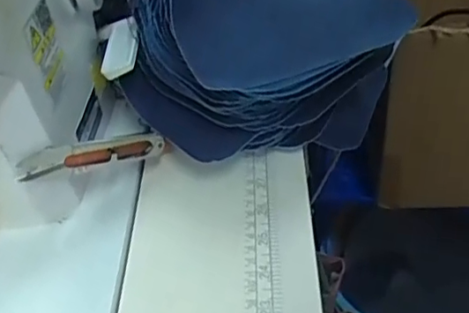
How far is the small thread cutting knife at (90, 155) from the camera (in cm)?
39.8
